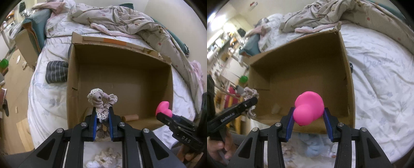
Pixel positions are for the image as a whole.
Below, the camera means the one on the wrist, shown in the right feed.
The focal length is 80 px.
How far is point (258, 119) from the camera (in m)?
0.193
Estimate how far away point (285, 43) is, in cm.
50.5
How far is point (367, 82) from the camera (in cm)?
20.0
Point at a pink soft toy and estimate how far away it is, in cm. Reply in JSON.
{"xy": [309, 108], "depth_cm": 9.8}
